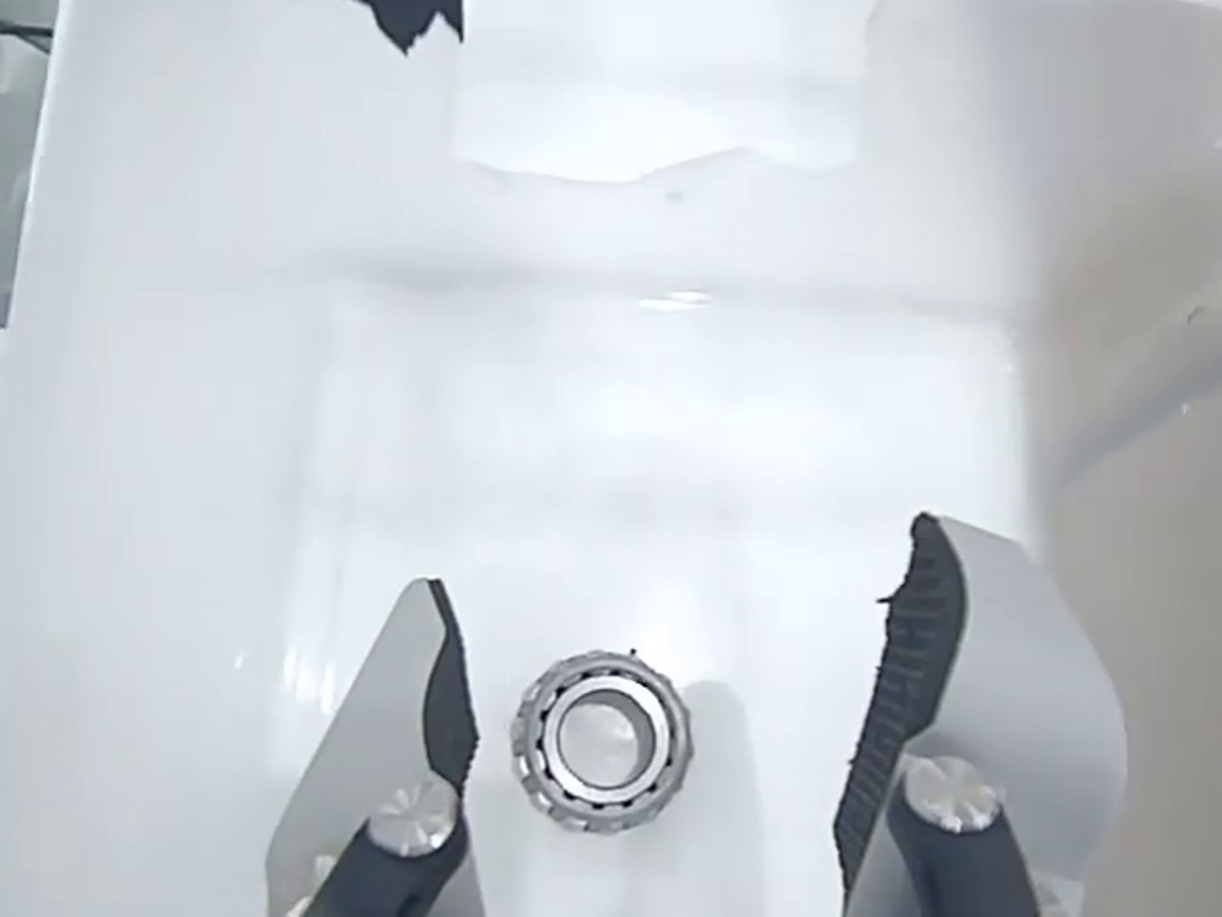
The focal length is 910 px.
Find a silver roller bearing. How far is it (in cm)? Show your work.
Pixel: (604, 733)
Endpoints: (602, 652), (602, 832)
Apparent size = 832 - 652 = 180 px
True size ≈ 3.7 cm
Distance from the camera = focal length × true size / apparent size = 910 × 3.7 / 180 = 18.7 cm
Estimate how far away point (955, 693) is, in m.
0.092
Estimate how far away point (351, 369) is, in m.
0.208
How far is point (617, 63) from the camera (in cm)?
15.4
